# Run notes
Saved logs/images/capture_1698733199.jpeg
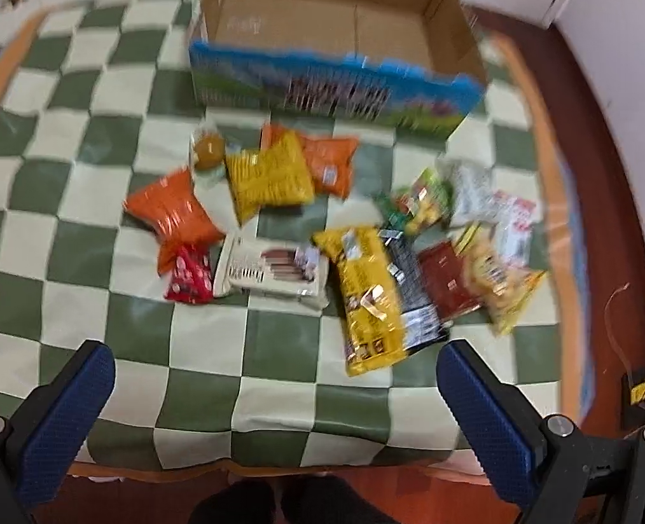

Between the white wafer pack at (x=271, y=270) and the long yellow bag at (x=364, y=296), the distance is 10.0 cm.
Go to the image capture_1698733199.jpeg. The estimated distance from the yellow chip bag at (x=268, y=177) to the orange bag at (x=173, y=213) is 10.7 cm.
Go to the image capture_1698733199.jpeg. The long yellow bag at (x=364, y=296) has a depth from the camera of 40.4 cm.
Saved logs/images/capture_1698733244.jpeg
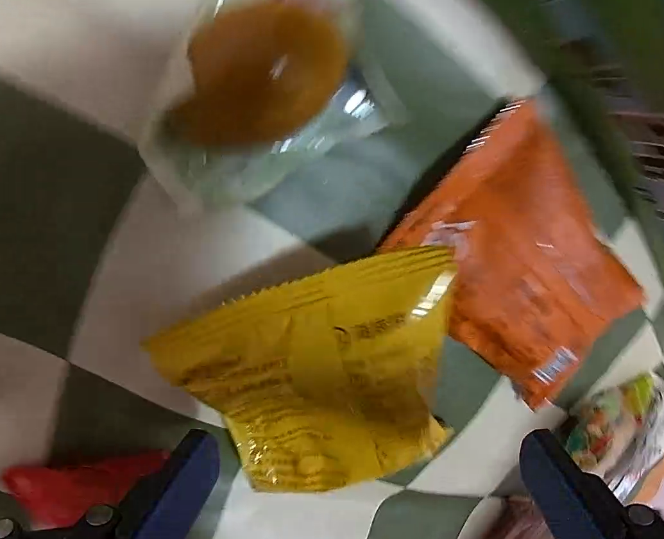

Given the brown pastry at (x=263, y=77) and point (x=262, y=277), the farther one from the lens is point (x=262, y=277).
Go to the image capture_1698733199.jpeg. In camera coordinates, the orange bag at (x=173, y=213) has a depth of 38.0 cm.
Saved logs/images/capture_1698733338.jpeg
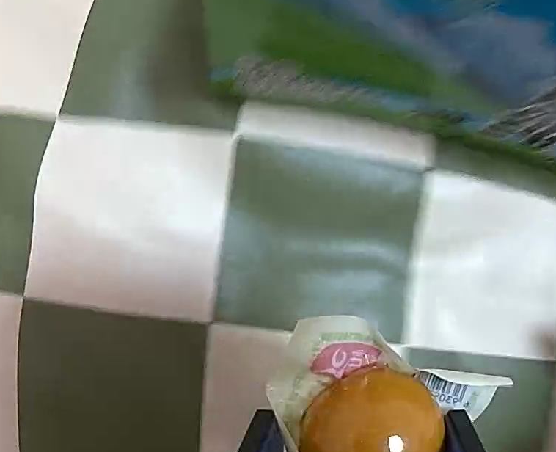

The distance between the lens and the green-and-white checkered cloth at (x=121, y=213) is 17.3 cm.
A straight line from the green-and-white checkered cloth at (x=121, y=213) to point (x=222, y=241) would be 4.3 cm long.
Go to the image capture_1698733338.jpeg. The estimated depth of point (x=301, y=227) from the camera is 17.6 cm.
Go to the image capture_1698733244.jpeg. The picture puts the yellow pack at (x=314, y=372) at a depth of 11.0 cm.
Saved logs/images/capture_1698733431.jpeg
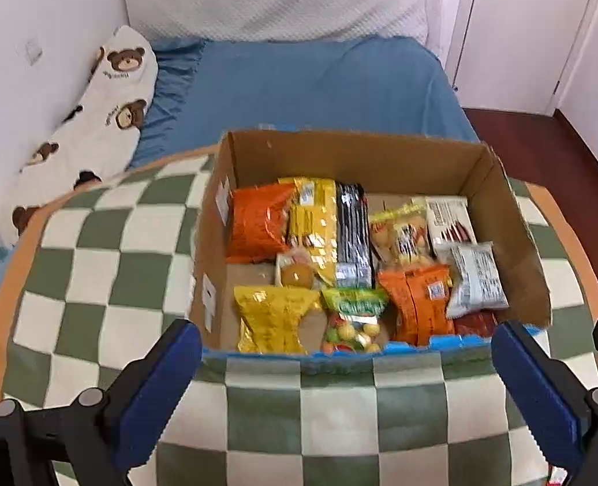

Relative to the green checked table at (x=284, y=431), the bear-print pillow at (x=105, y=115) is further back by 74.5 cm.
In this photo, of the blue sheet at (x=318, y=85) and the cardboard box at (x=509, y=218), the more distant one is the blue sheet.
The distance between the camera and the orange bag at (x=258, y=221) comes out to 37.7 cm.
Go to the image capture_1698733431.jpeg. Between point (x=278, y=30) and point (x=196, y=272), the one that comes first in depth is point (x=196, y=272).
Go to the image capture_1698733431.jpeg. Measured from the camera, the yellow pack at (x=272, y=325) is 33.2 cm away.
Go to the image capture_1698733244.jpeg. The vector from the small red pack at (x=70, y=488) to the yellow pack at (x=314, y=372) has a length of 9.2 cm.
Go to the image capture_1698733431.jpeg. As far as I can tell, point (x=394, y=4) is 130.4 cm from the camera.
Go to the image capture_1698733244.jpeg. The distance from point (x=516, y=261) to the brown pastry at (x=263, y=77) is 9.4 cm.
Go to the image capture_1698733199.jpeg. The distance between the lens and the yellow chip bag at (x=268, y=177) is 40.5 cm.
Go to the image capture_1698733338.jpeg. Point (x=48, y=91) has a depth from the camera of 17.7 cm.
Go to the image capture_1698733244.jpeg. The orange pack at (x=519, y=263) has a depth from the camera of 11.9 cm.
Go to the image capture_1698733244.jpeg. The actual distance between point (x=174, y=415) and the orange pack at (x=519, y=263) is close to 12.2 cm.
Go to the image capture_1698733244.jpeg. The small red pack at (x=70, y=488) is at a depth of 9.3 cm.
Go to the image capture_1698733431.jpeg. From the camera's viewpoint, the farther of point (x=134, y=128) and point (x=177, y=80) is point (x=177, y=80).
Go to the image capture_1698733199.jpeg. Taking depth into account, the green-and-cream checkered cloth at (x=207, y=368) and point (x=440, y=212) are 31.3 cm apart.
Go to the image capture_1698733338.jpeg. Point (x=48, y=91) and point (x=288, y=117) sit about 10.9 cm from each other.
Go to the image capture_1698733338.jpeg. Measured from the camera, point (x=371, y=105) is 17.8 cm away.
